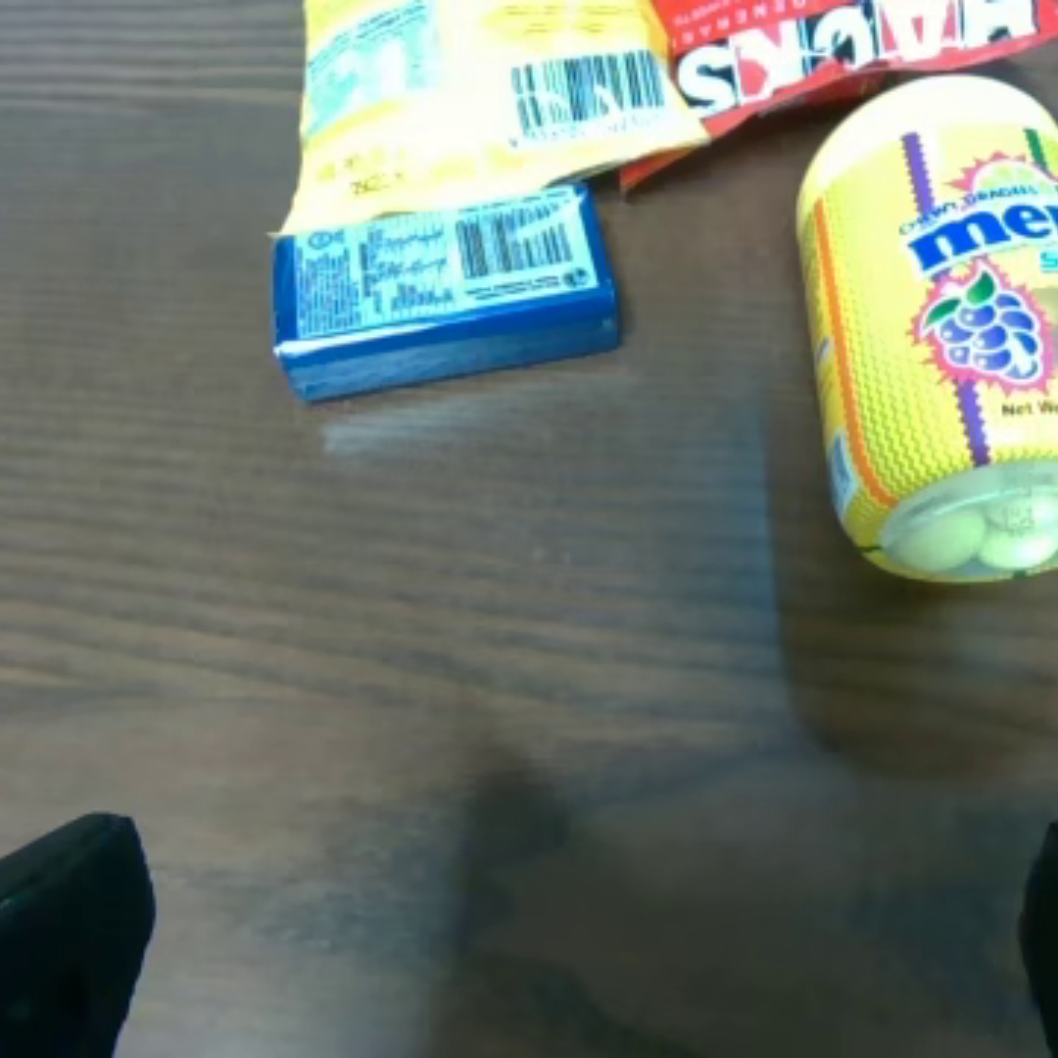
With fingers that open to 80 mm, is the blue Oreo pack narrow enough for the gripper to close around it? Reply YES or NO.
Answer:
YES
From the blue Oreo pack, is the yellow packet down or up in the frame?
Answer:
Up
